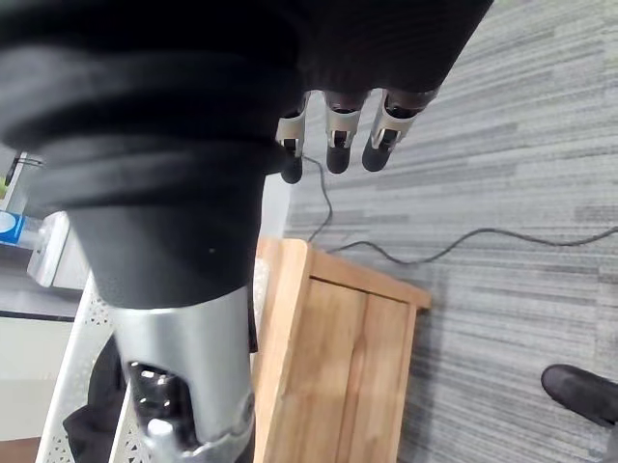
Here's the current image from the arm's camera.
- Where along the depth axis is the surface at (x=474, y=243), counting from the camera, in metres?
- Roughly 0.636 m.
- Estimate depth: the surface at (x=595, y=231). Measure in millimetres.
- That's 511 mm.
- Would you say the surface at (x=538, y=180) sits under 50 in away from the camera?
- Yes.
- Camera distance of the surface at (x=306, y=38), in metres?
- Close to 0.057 m.
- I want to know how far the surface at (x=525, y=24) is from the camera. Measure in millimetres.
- I'd estimate 676 mm.
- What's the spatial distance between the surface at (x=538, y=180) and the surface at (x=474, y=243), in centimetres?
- Around 16.8 cm.
